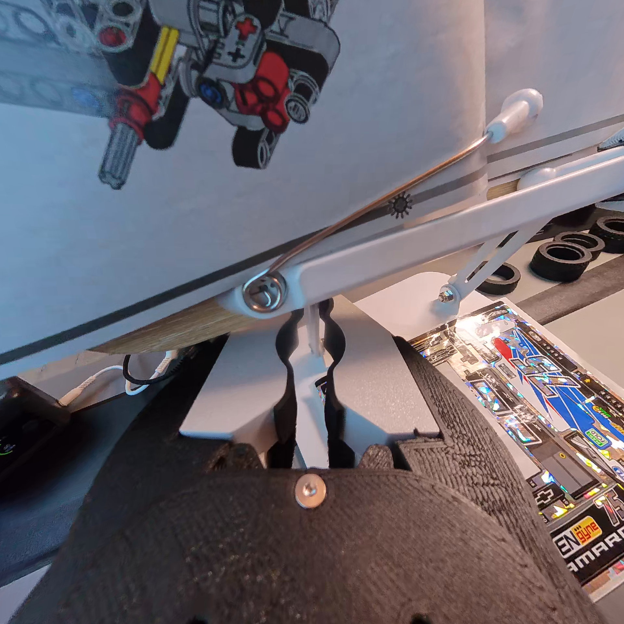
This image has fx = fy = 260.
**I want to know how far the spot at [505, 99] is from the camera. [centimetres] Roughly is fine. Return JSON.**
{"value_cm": 7}

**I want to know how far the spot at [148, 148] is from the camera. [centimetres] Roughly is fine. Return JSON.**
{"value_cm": 5}

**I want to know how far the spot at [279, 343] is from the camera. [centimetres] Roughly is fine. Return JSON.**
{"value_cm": 9}

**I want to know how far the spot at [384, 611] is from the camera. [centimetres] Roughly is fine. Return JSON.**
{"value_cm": 4}

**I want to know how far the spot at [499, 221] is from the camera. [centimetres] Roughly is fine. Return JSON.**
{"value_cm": 7}

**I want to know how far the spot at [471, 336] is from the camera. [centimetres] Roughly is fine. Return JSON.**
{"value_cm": 23}

